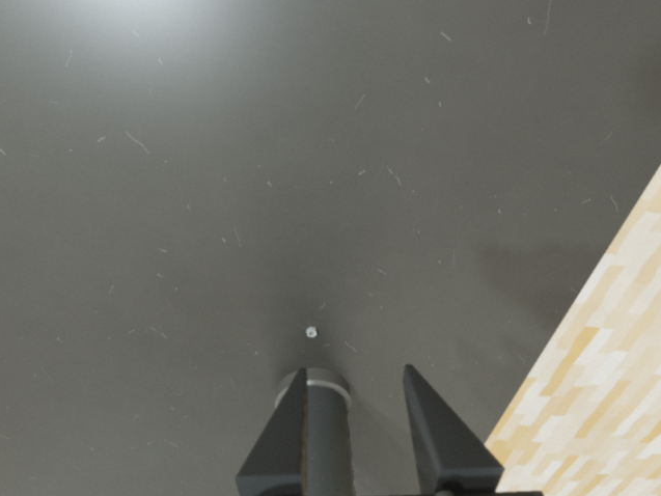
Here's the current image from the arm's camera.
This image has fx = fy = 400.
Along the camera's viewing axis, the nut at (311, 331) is 41.9 cm out.
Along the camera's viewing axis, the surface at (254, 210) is 34.4 cm out.
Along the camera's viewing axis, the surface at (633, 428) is 177.2 cm out.
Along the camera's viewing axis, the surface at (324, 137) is 31.2 cm out.
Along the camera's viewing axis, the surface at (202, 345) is 42.9 cm out.
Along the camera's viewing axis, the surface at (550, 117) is 31.2 cm out.
